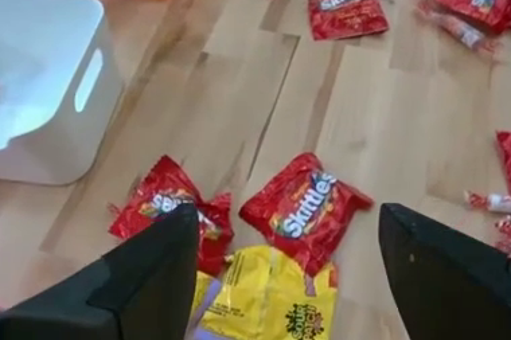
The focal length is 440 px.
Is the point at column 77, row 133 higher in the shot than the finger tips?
yes
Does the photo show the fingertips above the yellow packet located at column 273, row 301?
yes
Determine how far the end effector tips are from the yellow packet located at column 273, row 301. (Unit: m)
0.187 m
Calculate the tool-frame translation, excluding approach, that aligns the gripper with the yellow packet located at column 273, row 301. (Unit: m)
right 0.004 m; down 0.134 m
